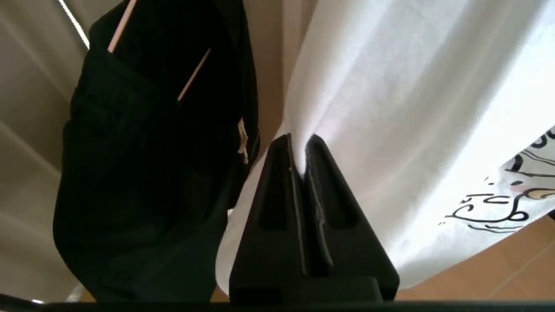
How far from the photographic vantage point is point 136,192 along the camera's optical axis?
0.839 ft

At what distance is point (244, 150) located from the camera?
497 millimetres

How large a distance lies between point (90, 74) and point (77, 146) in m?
0.055

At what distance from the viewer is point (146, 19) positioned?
27.9cm

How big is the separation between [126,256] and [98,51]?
18.2 cm

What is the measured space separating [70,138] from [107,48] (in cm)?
7.4

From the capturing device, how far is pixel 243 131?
461 millimetres

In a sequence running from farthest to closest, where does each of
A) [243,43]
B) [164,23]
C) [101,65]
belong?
[243,43], [164,23], [101,65]

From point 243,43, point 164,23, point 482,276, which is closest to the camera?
point 164,23

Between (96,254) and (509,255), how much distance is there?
149.0cm

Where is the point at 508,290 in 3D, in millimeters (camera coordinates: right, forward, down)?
(909, 1075, 523)

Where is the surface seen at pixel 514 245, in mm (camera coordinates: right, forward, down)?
(1018, 1174, 381)

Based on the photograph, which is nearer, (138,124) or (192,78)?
(138,124)

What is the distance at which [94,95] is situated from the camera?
21.5 centimetres

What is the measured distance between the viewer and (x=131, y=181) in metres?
0.250

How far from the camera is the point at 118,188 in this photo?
0.241 meters

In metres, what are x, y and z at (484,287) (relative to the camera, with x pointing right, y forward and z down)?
(0.824, 1.086, 0.515)

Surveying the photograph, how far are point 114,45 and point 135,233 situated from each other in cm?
16.4

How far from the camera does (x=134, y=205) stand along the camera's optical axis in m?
0.256

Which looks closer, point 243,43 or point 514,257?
point 243,43

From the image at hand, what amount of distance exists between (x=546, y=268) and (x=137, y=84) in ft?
5.178

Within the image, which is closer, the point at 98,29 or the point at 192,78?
the point at 98,29

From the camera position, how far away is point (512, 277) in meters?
1.101
